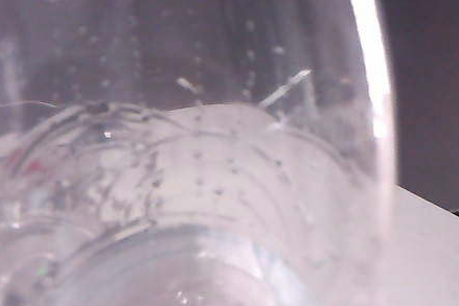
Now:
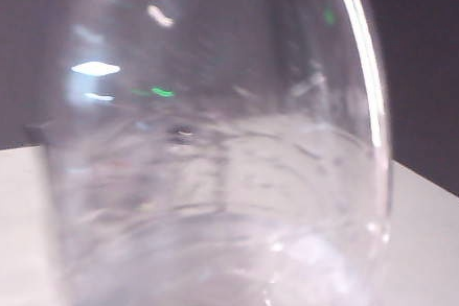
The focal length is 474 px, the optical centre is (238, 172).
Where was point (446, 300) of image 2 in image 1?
[397, 291]
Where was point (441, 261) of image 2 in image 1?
[389, 251]
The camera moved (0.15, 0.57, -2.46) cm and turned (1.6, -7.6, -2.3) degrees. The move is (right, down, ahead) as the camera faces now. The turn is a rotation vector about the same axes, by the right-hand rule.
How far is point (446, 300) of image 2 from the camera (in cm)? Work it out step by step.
Match in image 1: (397, 291)
Lens distortion: small
Without the rotation = (397, 291) rotated by (-1.6, 7.6, 2.3) degrees = (467, 320)
Shift in x = 467 − 446 = 21 px
Pixels from centre = 467 − 238 = 229 px
Depth = (focal length × move right − pixels from centre × move ahead) / shift = (474 × 0.15 − 229 × (-2.46)) / 21 = (71.1 − (-563.34)) / 21 = 634.44 / 21 = 30.2 cm
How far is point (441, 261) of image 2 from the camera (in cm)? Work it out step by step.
Match in image 1: (389, 251)
Lens distortion: small
Without the rotation = (389, 251) rotated by (-1.6, 7.6, 2.3) degrees = (459, 277)
Shift in x = 459 − 441 = 18 px
Pixels from centre = 459 − 238 = 221 px
Depth = (focal length × move right − pixels from centre × move ahead) / shift = (474 × 0.15 − 221 × (-2.46)) / 18 = (71.1 − (-543.66)) / 18 = 614.76 / 18 = 34.2 cm
